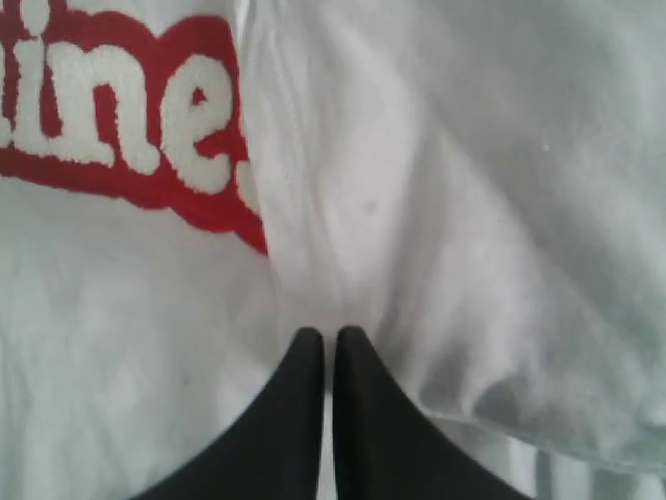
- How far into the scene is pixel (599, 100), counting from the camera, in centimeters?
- 10.2 centimeters.
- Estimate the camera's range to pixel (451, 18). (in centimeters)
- 11.3 centimeters.
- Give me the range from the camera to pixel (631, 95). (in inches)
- 3.9 inches.
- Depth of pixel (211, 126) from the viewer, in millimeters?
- 161 millimeters.
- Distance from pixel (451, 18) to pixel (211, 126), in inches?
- 3.2 inches.
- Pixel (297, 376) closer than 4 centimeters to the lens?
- No.
